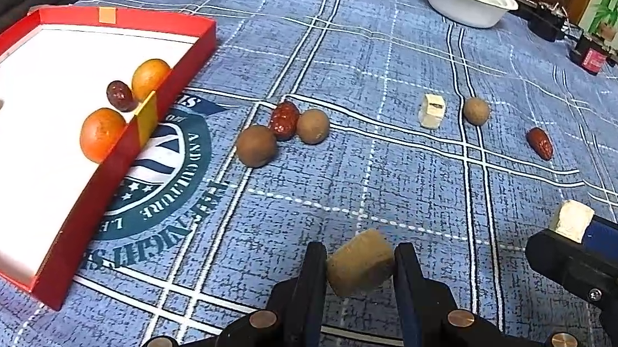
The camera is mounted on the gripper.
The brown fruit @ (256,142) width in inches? 0.9 in
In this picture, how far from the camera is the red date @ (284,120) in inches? 8.6 in
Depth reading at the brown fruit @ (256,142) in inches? 7.5 in
